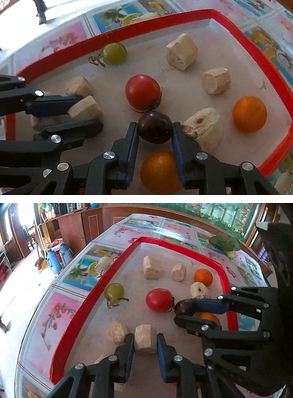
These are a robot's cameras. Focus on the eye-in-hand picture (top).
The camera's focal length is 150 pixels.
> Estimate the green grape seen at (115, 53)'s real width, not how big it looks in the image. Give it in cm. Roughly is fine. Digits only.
3
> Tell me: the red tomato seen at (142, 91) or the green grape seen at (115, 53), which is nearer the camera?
red tomato
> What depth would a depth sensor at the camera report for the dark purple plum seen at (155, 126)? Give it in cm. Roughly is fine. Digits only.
11
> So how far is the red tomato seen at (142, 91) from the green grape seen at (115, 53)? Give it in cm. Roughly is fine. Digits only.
6
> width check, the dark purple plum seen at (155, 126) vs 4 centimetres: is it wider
No
